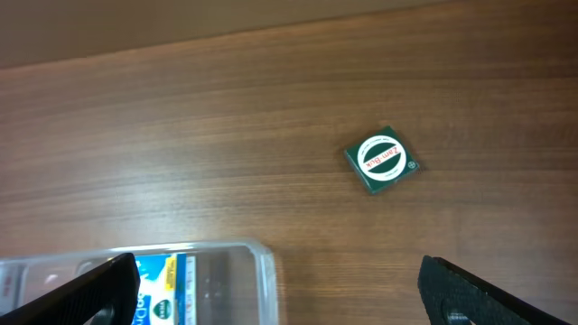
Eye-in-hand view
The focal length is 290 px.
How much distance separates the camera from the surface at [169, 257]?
~0.322 m
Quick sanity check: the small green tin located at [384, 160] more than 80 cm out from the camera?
No
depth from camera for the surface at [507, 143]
~0.360 m
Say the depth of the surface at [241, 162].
~0.411 m
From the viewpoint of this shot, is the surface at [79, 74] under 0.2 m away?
No
